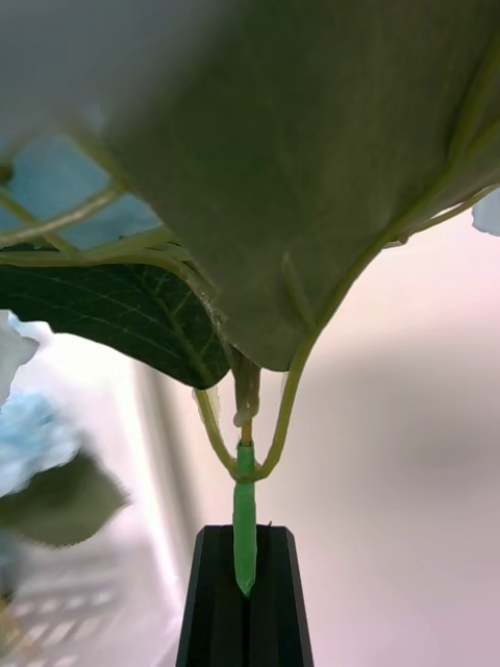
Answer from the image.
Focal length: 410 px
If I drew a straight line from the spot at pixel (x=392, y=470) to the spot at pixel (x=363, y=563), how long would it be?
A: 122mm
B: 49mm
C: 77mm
C
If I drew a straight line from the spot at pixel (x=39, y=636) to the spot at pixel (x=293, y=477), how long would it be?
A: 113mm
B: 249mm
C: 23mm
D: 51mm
B
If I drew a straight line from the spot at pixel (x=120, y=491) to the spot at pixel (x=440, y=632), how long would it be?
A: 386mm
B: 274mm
B
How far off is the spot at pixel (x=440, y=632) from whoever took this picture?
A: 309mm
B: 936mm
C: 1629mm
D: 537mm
A
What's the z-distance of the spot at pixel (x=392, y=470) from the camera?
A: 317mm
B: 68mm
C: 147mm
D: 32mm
A
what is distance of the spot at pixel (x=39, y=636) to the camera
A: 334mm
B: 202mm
A
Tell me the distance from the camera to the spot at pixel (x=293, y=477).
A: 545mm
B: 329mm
B
